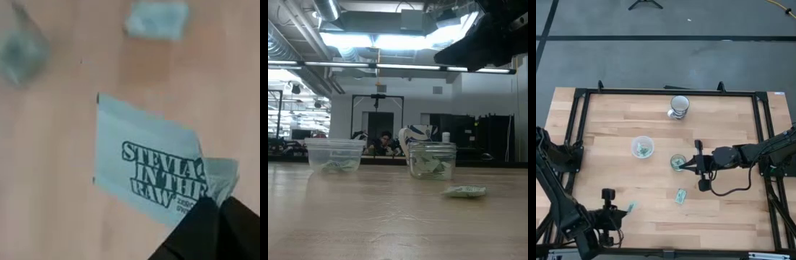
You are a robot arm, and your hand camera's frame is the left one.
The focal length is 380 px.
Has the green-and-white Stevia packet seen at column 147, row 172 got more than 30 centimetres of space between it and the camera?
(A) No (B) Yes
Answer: A
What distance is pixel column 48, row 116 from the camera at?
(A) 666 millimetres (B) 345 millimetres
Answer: B
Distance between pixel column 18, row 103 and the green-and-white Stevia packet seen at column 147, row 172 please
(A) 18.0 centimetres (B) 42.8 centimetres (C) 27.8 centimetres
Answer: C
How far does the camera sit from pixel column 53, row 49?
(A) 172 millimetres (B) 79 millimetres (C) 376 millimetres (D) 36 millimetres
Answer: C
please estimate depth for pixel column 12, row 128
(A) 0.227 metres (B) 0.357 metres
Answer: B
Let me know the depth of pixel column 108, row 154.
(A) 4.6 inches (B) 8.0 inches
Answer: A
